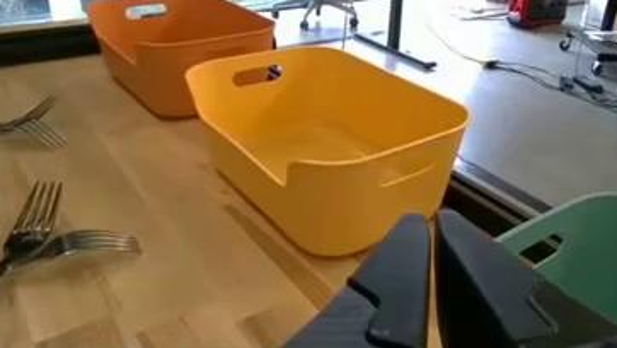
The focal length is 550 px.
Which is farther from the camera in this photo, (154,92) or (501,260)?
(154,92)

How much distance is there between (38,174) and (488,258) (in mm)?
447

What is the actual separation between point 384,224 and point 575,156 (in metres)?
2.317

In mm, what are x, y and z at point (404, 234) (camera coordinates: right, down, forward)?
(16, 10, 91)

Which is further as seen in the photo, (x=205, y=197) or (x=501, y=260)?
(x=205, y=197)

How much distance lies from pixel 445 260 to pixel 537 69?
365.6cm

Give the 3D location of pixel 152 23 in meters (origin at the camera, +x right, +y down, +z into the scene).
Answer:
(-0.186, -0.183, 0.681)

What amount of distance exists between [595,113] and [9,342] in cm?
301.6

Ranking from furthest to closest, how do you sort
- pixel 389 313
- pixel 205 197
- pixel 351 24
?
pixel 351 24
pixel 205 197
pixel 389 313

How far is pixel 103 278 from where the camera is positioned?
13.77 inches

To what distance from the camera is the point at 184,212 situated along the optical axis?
41.2cm

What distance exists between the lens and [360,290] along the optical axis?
0.071 m

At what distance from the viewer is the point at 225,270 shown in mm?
354

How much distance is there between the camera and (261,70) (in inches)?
19.24

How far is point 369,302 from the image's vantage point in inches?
2.68

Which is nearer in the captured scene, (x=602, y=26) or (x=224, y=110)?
(x=224, y=110)

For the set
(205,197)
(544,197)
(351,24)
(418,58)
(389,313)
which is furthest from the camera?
(351,24)

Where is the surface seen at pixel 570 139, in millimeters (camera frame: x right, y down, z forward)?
(1254, -165, 2500)

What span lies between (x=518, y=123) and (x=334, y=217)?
2548 mm

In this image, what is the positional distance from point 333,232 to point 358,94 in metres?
0.173

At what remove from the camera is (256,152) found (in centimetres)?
47.9

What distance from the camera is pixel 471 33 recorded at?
4.028 metres

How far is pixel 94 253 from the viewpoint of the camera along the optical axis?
0.372 metres
